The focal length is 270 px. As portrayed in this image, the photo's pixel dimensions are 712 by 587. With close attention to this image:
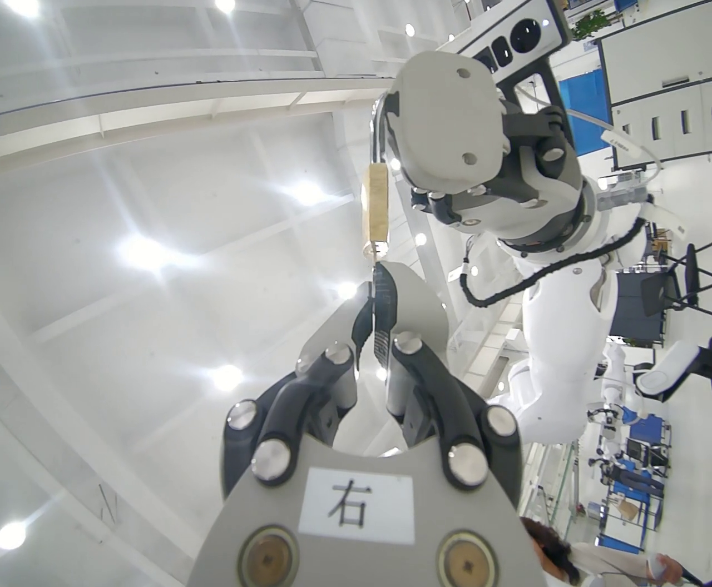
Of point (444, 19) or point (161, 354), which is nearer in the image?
point (161, 354)

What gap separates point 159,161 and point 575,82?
318.3cm

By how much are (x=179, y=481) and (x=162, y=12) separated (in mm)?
4402

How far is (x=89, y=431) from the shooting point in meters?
1.887

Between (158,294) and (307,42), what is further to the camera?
(307,42)

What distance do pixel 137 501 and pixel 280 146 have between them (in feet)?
12.332

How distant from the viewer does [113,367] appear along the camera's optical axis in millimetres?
2030

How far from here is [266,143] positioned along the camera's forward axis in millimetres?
2906

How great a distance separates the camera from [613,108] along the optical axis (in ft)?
4.047

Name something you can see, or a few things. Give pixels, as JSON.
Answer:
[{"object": "key", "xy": [374, 275]}, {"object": "brass lock", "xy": [375, 201]}]

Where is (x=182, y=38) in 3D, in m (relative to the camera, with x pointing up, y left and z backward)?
(2.328, 1.759, -2.324)

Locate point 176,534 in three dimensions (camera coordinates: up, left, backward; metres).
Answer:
(-2.410, 1.772, -2.201)

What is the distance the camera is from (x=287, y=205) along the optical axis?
306.6cm

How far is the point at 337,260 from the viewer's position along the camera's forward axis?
352.1cm

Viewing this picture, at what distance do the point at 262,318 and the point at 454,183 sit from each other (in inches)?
118.53

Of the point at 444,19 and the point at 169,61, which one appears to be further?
the point at 444,19

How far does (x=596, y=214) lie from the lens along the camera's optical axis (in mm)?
175

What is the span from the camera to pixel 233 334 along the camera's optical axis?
2666 millimetres
